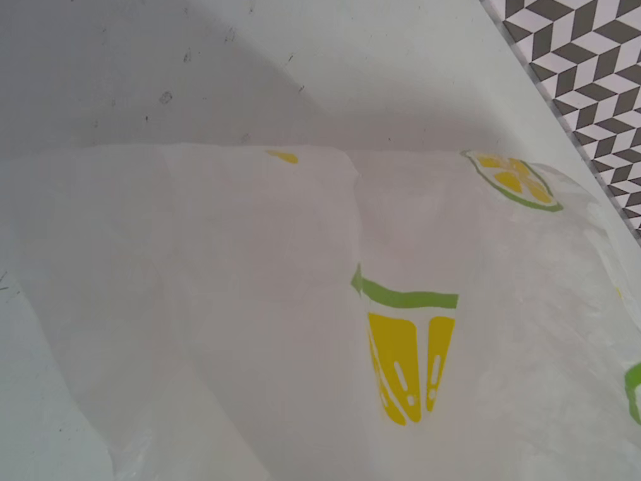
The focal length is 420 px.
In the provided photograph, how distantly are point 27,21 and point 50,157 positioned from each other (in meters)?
0.05

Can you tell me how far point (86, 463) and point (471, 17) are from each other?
15.19 inches

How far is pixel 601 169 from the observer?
19.03 inches

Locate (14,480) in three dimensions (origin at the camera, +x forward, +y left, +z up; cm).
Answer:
(17.4, 11.9, -8.9)

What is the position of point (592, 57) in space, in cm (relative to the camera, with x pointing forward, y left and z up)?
(38.9, -25.7, 16.0)

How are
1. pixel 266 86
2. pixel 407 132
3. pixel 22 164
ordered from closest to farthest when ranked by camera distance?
1. pixel 22 164
2. pixel 266 86
3. pixel 407 132

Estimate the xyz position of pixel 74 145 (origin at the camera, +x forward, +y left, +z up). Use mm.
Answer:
(199, 102, 36)

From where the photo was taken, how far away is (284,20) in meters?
0.26

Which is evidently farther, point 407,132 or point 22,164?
point 407,132

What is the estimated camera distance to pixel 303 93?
266mm

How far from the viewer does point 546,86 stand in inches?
16.87

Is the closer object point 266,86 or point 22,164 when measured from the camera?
point 22,164

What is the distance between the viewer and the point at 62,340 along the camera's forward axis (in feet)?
0.60

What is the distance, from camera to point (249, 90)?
246mm

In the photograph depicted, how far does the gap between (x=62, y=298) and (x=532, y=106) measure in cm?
42.2

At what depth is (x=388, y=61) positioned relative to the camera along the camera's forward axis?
30.9 centimetres

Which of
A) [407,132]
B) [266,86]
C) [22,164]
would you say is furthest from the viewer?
[407,132]

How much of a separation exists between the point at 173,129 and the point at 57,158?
50 millimetres

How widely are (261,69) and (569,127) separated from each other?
371 mm

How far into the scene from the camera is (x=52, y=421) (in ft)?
0.60

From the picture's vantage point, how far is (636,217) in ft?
1.72

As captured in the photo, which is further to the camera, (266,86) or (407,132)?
(407,132)

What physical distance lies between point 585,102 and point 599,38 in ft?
0.22
